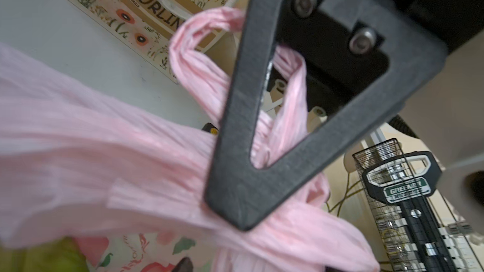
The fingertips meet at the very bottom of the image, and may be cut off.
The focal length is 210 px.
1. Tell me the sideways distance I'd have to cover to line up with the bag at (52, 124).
5.3 cm to the left.
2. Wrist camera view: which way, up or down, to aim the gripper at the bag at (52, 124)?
Up.
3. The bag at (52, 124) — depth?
5.4 cm.
